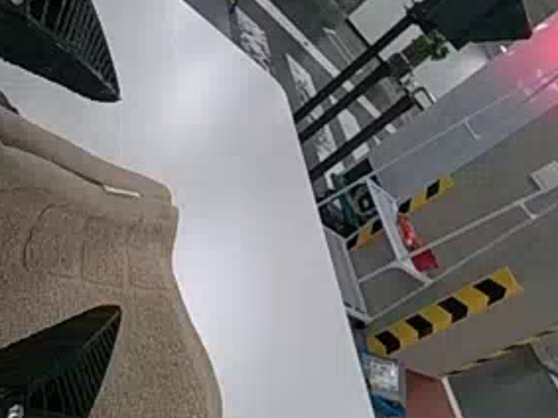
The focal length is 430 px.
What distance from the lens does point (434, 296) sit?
205.7 centimetres

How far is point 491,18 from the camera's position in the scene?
1.817 m

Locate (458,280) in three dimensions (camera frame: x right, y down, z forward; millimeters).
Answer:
(847, 339, 2006)

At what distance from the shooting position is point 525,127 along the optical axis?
6.855 ft

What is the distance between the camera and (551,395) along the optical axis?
484.5 centimetres

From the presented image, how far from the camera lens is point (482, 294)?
193.3cm

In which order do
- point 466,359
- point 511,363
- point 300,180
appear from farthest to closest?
1. point 511,363
2. point 466,359
3. point 300,180

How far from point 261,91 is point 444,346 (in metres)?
2.004

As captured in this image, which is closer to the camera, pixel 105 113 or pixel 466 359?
pixel 105 113

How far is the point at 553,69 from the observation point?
2.150m

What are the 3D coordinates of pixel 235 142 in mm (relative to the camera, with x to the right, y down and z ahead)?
(-55, -85, 547)

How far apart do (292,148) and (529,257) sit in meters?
1.610

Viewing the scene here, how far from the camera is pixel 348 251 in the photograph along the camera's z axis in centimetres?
254.6

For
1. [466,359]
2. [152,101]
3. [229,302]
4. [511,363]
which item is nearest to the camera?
[229,302]

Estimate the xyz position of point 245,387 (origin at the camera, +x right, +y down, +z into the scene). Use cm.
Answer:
(-2.6, 13.7, 33.1)

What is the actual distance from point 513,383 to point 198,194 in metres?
4.510

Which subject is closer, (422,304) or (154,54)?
(154,54)

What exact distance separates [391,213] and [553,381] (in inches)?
189.59

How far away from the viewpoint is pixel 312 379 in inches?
15.44

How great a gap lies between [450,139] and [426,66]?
866.3 centimetres

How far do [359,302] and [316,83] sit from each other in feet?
9.639

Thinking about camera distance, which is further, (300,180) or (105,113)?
(300,180)

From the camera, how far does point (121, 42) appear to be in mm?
479
